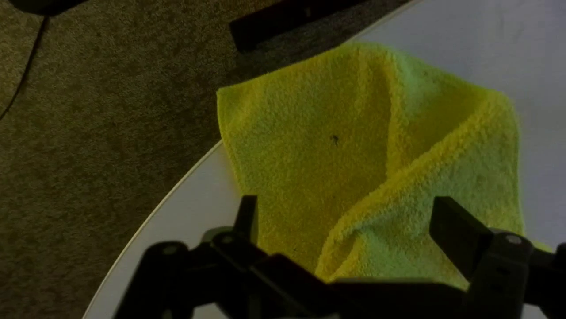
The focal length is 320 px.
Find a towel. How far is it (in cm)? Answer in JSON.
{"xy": [362, 134], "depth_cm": 22.5}
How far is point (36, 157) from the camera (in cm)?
119.7
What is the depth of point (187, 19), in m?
1.019
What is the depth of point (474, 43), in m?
0.204
